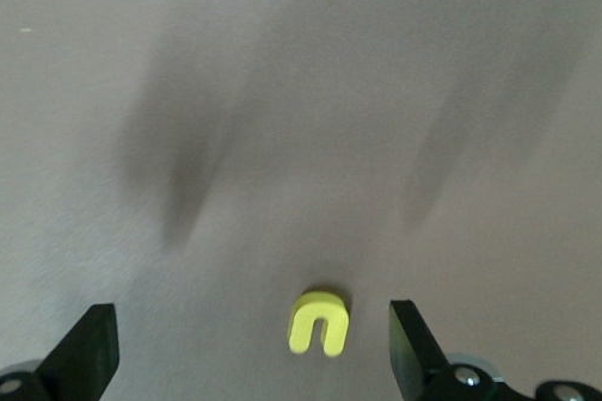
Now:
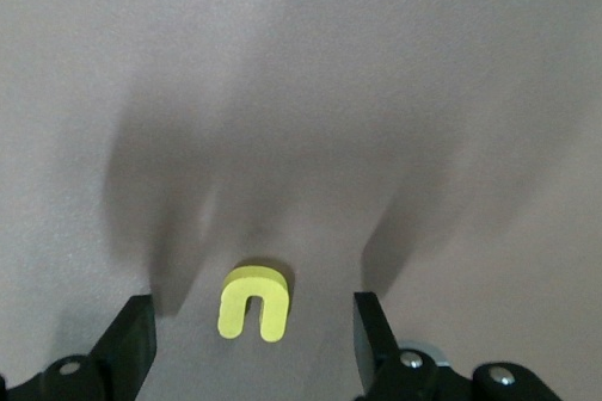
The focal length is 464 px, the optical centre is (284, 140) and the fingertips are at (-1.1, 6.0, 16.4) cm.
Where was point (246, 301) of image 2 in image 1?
[314, 322]
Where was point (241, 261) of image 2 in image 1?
[309, 287]
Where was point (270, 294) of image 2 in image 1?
[333, 316]
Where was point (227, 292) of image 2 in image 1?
[298, 315]
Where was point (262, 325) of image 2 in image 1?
[325, 341]
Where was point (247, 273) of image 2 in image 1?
[316, 299]
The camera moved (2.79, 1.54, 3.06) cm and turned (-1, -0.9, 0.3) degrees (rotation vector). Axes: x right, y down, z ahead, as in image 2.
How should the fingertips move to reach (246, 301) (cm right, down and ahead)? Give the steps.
Same point in image 1: (314, 322)
Lens distortion: small
Corrected for the turn = (314, 322) rotated by (1, 0.9, -0.3) degrees = (322, 313)
Parallax in x = 322 - 246 = 76 px
Pixels from centre = 322 - 284 = 38 px
Depth = (focal length × move right - pixels from centre × move ahead) / parallax = (464 × 2.79 - 38 × 3.06) / 76 = (1294.56 - 116.28) / 76 = 1178.28 / 76 = 15.5 cm
Right of the camera = (x - centre x) × depth / focal length = (246 - 284) × 15.5 / 464 = -1.3 cm
Down from the camera = (y - centre y) × depth / focal length = (301 - 140) × 15.5 / 464 = 5.4 cm
From the fingertips = (right, down, depth) - fingertips = (-1.3, 5.4, 15.5) - (-1.1, 6.0, 16.4) = (-0.2, -0.6, -0.9) cm
If I closed now, would that point be between the fingertips? yes
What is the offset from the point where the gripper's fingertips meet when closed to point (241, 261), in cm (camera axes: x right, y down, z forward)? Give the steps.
Same point in image 1: (309, 287)
Lens distortion: small
Corrected for the turn = (309, 287) rotated by (1, 0.9, -0.3) degrees = (317, 278)
Parallax in x = 317 - 241 = 76 px
Pixels from centre = 317 - 284 = 33 px
Depth = (focal length × move right - pixels from centre × move ahead) / parallax = (464 × 2.79 - 33 × 3.06) / 76 = (1294.56 - 100.98) / 76 = 1193.58 / 76 = 15.7 cm
Right of the camera = (x - centre x) × depth / focal length = (241 - 284) × 15.7 / 464 = -1.5 cm
Down from the camera = (y - centre y) × depth / focal length = (261 - 140) × 15.7 / 464 = 4.1 cm
From the fingertips = (right, down, depth) - fingertips = (-1.5, 4.1, 15.7) - (-1.1, 6.0, 16.4) = (-0.4, -1.9, -0.7) cm
If I closed now, would that point be between the fingertips? no
